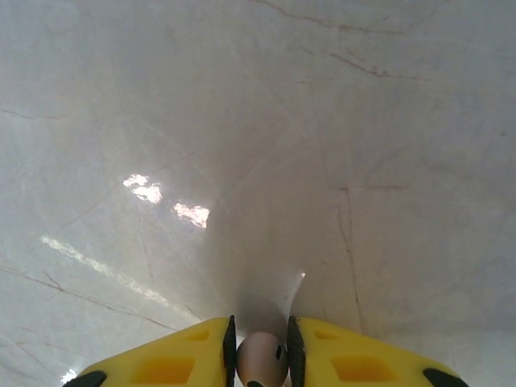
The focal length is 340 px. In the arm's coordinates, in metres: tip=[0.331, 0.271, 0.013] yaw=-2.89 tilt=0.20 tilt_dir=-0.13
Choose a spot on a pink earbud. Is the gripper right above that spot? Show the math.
Pink earbud: pixel (263, 366)
Going straight down, the gripper lands at: (262, 334)
Error right in the picture ≈ 0.002 m
Error up in the picture ≈ -0.001 m
Picture right, in the arm's axes = (cos(yaw), sin(yaw)) = (cos(-2.89), sin(-2.89)) = (-0.969, -0.249)
Picture up, in the arm's axes = (-sin(yaw), cos(yaw)) = (0.249, -0.969)
Move = error right * picture right + error up * picture up = 0.002 * (-0.969, -0.249) + (-0.001) * (0.249, -0.969) = (-0.002, 0.000) m
Goal = tip + move = (0.331, 0.271) + (-0.002, 0.000) = (0.329, 0.271) m
Distance to move = sqrt((-0.002)^2 + 0.000^2) = 0.002 m
Lined up (within 0.02 m)? 0.002 < 0.02, so yes
